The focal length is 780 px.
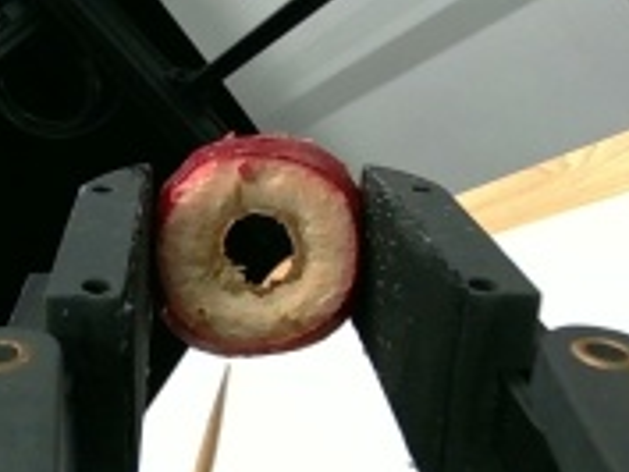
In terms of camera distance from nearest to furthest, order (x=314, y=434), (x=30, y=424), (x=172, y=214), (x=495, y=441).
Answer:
(x=30, y=424) → (x=495, y=441) → (x=172, y=214) → (x=314, y=434)

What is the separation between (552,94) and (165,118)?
0.768 meters

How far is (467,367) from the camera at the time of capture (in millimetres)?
79

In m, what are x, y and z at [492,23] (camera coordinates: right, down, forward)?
(0.338, -0.416, 1.545)

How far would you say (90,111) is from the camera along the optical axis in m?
1.559

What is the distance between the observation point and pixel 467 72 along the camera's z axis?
63.95 inches

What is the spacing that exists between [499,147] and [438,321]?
1668 mm

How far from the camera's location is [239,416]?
1.648ft

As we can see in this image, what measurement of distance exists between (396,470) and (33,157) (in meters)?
1.285

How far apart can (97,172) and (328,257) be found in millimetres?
1530

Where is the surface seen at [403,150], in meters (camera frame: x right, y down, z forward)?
(0.194, -0.195, 1.795)

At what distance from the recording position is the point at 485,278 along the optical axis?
79 mm

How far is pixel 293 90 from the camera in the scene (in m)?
1.816

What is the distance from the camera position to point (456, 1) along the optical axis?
1.545 metres

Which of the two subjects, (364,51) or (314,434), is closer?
(314,434)

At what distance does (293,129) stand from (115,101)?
468 mm

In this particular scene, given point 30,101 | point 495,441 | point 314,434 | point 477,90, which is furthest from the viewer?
point 477,90

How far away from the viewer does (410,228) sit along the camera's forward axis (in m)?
0.091

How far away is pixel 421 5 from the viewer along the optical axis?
1.575 m

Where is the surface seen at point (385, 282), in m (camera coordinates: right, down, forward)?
(0.008, 0.006, 0.099)

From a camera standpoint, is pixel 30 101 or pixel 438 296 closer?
pixel 438 296

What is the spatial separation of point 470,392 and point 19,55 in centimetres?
158.0
